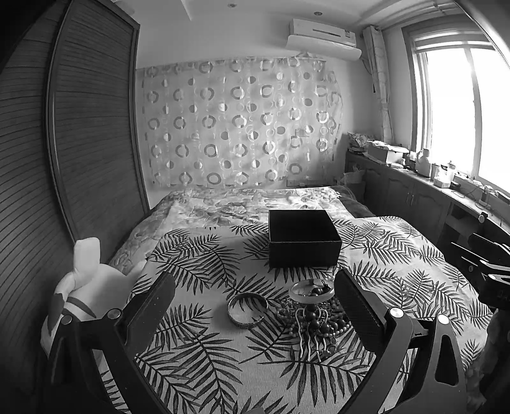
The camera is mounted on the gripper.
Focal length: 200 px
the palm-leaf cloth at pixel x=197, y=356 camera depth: 8 in
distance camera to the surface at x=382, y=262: 13 in
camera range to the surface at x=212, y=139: 79 in
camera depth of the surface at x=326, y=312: 9 in
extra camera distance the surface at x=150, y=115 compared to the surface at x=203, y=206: 18 in
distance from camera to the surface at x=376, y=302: 3 in
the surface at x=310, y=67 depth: 66 in
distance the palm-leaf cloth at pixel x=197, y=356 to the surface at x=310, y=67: 98 in
